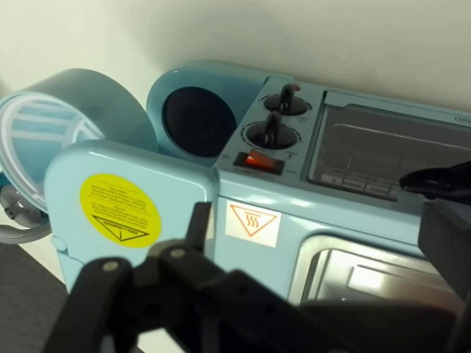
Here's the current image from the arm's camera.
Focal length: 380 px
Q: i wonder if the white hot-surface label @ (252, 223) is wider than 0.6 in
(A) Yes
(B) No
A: (A) Yes
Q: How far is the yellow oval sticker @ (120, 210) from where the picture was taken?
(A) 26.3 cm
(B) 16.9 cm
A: (A) 26.3 cm
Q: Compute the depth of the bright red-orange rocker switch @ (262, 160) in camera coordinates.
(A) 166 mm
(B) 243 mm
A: (B) 243 mm
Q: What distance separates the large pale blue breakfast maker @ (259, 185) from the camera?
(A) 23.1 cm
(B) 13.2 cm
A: (A) 23.1 cm
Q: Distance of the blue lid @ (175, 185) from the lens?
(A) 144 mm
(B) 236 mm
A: (B) 236 mm
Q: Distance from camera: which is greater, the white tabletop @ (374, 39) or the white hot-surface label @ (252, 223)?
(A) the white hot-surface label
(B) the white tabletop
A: (B) the white tabletop
